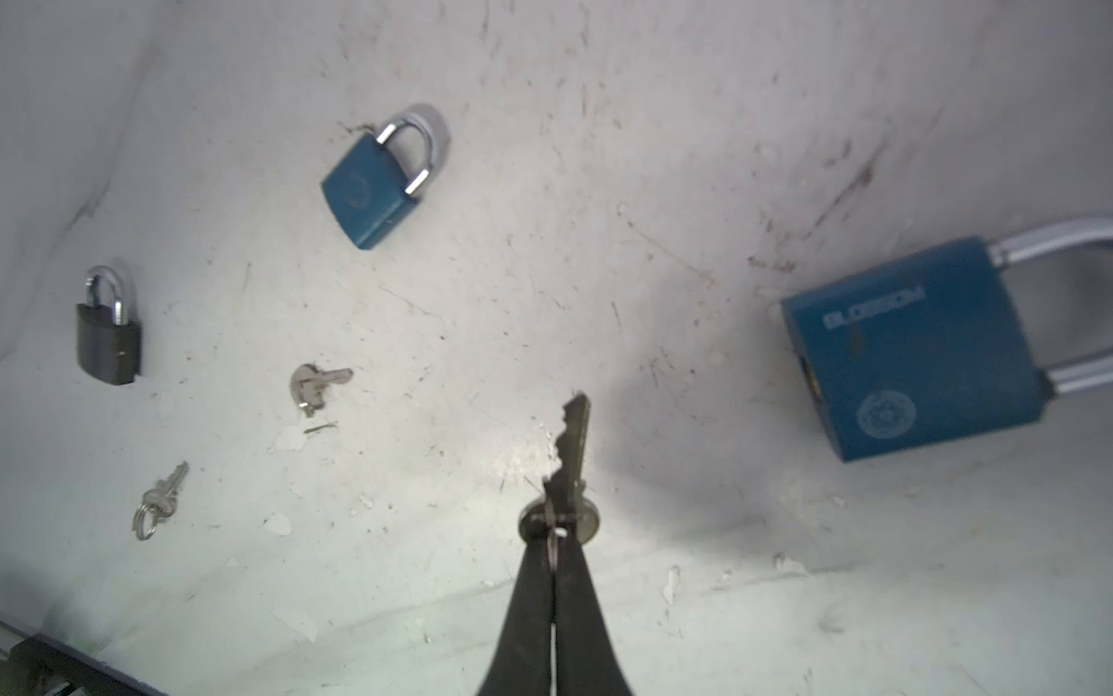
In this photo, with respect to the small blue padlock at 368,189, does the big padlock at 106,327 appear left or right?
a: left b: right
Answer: a
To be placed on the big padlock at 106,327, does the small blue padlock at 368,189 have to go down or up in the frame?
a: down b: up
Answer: a
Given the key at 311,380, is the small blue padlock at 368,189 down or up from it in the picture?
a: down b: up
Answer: b
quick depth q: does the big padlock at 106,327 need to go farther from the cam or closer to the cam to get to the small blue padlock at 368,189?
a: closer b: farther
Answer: a
